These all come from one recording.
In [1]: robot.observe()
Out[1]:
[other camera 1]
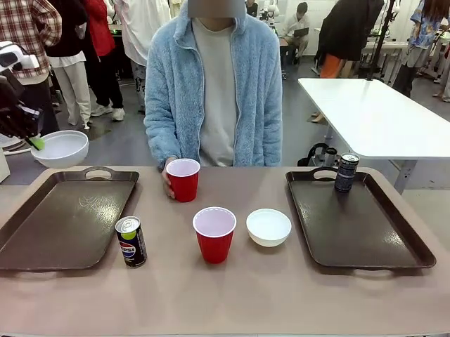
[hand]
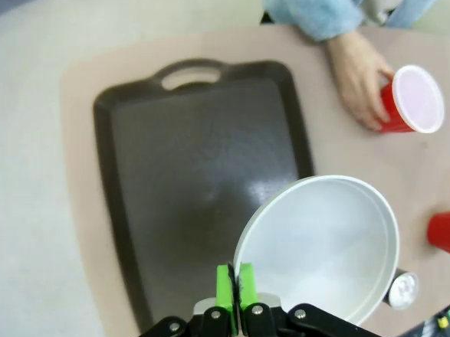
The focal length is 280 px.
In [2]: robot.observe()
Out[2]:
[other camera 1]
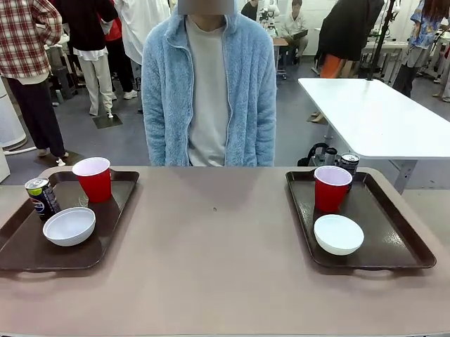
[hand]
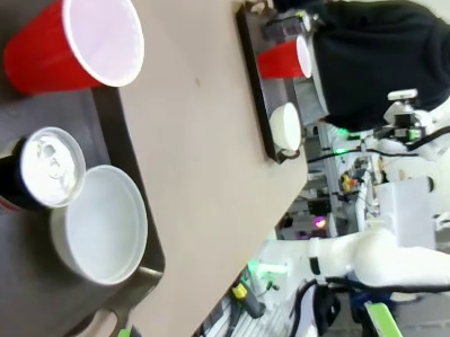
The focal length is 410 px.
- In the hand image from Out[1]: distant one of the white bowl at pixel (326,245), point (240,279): the white bowl at pixel (326,245)
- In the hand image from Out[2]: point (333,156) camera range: 2546 mm
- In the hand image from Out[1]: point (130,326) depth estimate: 345 mm
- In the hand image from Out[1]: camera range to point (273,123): 399 mm
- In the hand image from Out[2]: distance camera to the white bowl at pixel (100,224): 415 mm
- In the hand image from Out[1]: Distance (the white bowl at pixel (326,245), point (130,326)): 326 mm
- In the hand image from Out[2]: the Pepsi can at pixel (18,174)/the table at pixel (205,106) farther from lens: the table
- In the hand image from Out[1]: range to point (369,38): 428 mm
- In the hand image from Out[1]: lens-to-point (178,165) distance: 368 mm
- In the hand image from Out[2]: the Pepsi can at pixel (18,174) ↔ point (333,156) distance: 2443 mm
